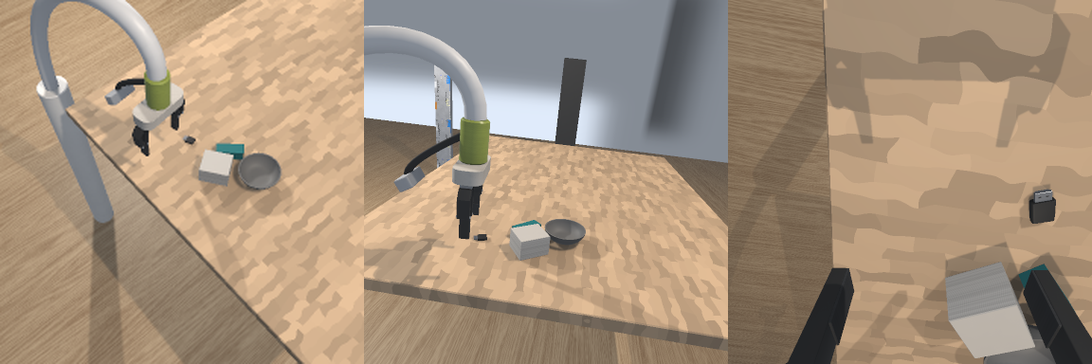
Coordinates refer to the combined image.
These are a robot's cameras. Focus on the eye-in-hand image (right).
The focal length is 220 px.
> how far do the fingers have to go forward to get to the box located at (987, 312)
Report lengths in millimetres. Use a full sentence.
Projected onto the approach axis, the distance from the fingertips to the box located at (987, 312) comes to 37 mm.
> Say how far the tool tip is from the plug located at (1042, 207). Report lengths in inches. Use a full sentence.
The plug located at (1042, 207) is located 4.9 in from the end effector's fingertips.
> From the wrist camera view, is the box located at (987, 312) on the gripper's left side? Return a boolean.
false
